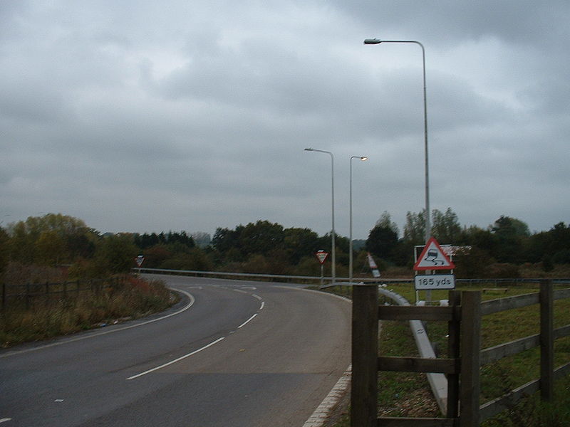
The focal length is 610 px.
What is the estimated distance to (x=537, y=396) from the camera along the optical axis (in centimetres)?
682

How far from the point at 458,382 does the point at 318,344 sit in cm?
1084

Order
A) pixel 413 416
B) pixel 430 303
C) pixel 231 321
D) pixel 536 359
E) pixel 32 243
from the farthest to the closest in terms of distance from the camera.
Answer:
pixel 32 243, pixel 231 321, pixel 430 303, pixel 536 359, pixel 413 416

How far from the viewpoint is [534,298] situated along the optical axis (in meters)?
7.07

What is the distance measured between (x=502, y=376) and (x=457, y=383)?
74 centimetres

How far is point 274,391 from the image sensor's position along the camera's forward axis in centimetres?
989

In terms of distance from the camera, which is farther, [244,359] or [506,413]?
[244,359]

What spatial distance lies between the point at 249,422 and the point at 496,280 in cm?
3492

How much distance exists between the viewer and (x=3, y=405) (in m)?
8.99

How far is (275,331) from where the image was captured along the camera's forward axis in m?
19.7

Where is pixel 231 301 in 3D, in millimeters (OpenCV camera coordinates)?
(-3019, 4938, 34406)

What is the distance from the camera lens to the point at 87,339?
1817cm

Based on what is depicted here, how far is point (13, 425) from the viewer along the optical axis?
773cm

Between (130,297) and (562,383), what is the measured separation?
2257cm

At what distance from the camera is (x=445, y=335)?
14883 mm

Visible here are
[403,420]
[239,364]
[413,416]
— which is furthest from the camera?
[239,364]

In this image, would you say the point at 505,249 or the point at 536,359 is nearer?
the point at 536,359

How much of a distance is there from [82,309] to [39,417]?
14.9 m

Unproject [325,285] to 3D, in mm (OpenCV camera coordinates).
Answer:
(2997, 5237, 44844)

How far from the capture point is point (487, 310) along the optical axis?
231 inches

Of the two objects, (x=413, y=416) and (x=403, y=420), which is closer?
(x=403, y=420)

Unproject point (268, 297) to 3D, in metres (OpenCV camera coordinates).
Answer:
(-1.02, 5.12, 37.47)

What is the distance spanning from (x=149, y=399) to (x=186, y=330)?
36.4ft
